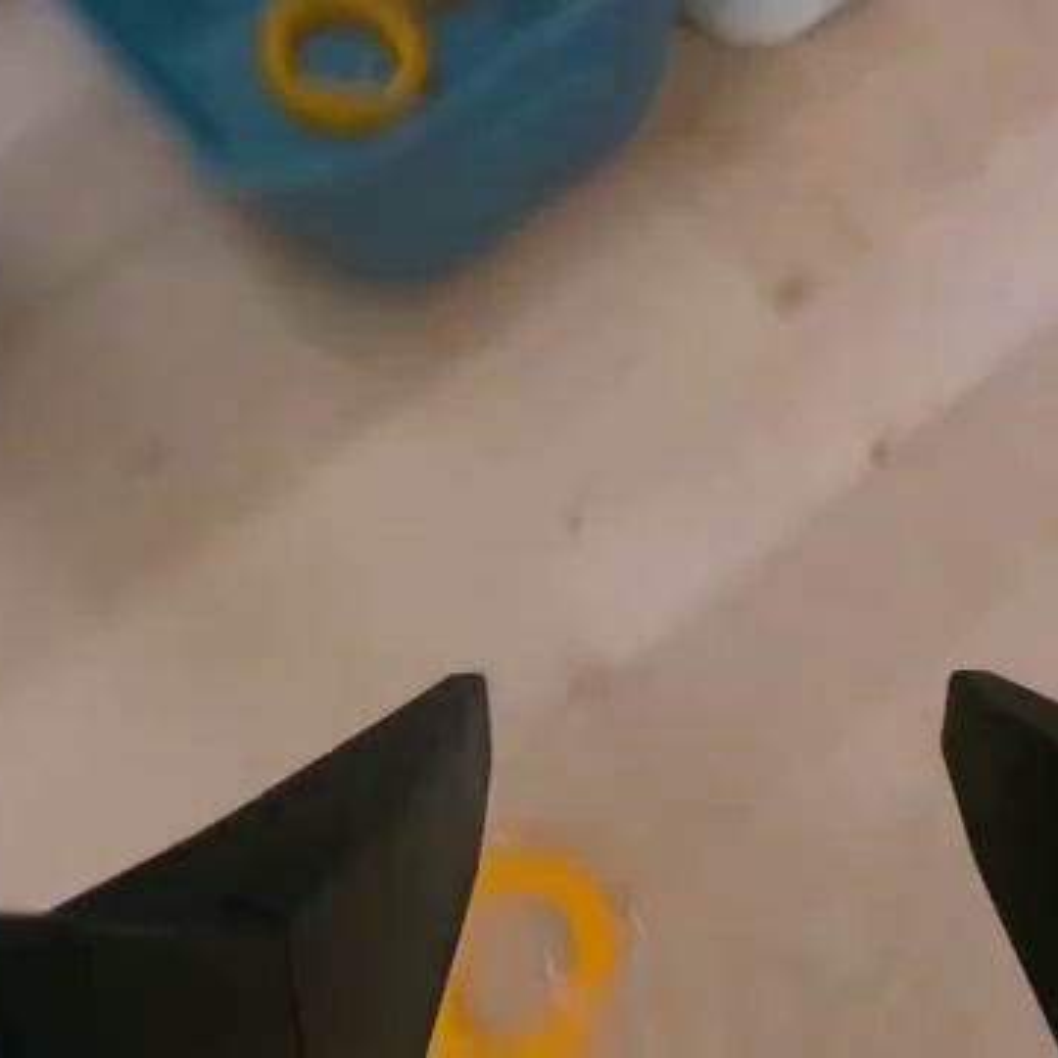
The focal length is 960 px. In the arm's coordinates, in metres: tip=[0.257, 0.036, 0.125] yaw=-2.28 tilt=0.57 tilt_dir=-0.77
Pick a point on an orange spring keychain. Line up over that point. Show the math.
Orange spring keychain: at (536, 947)
Spot straight below the gripper: (643, 731)
Gap right in the image ≈ -0.027 m
Gap up in the image ≈ -0.052 m
Image right, in the arm's axes = (cos(yaw), sin(yaw)) = (cos(-2.28), sin(-2.28)) = (-0.651, -0.759)
Image up, in the arm's axes = (-sin(yaw), cos(yaw)) = (0.759, -0.651)
Move = gap right × image right + gap up × image up = -0.027 × (-0.651, -0.759) + (-0.052) × (0.759, -0.651) = (-0.022, 0.054) m
Goal = tip + move = (0.257, 0.036) + (-0.022, 0.054) = (0.235, 0.090) m
Distance to move = √((-0.022)² + 0.054²) = 0.058 m
Already lined up (within 0.02 m)? 0.058 ≥ 0.02, so no
